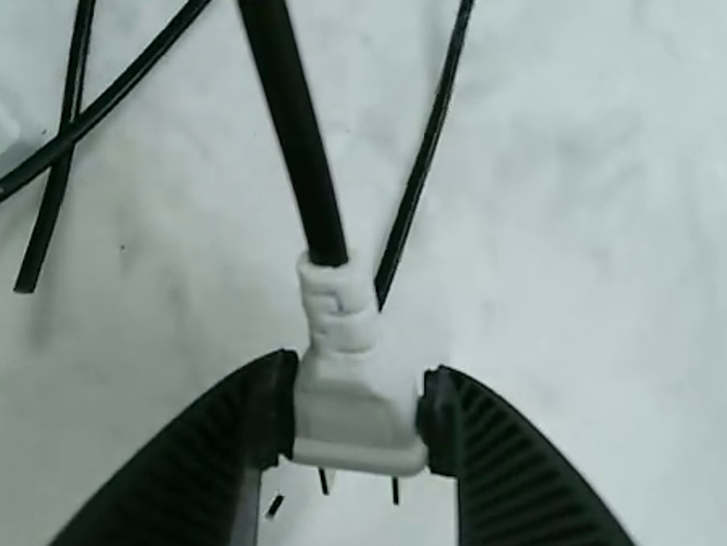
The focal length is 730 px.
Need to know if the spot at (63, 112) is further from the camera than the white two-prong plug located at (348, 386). Yes
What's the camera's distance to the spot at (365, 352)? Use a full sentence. Measured from the camera, the spot at (365, 352) is 121 millimeters away.
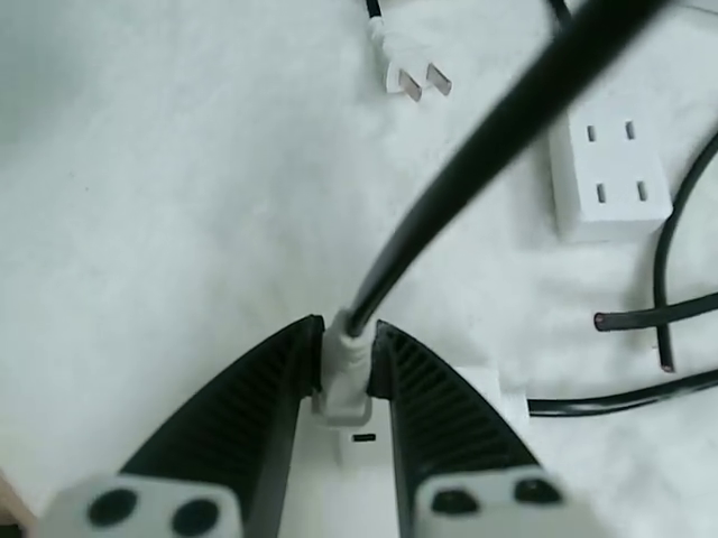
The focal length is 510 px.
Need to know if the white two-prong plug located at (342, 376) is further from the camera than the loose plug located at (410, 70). No
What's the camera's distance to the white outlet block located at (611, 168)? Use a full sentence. Measured from the camera, the white outlet block located at (611, 168) is 164 millimeters away.
